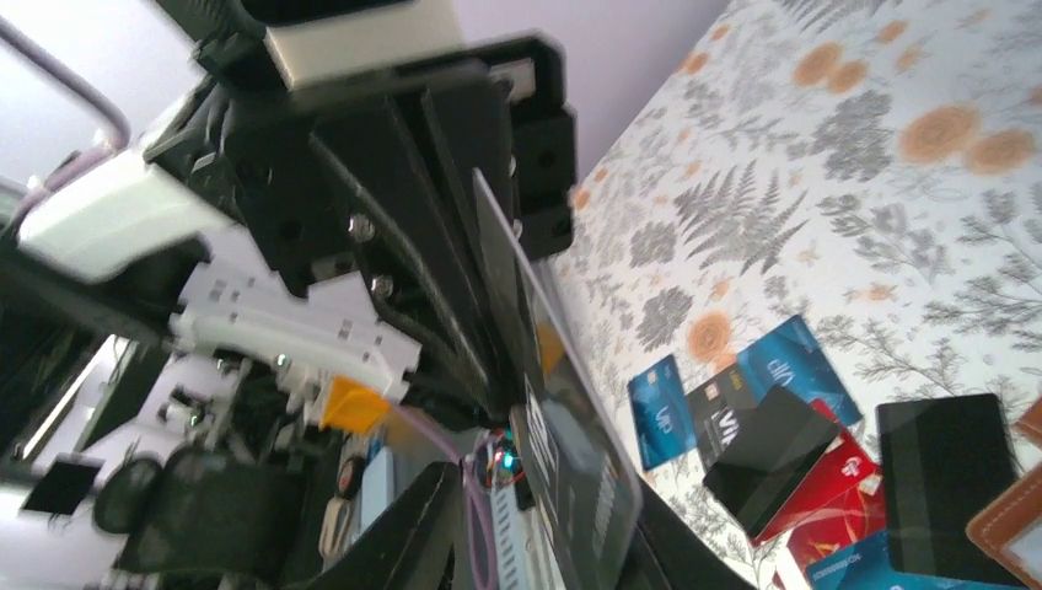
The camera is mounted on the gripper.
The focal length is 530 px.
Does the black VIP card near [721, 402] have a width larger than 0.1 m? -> No
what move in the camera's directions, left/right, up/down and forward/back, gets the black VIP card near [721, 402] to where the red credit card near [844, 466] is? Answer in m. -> Right 0.037 m, down 0.019 m and back 0.086 m
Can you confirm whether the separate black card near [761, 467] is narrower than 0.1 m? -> Yes
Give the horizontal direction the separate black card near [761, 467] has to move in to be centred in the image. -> Left
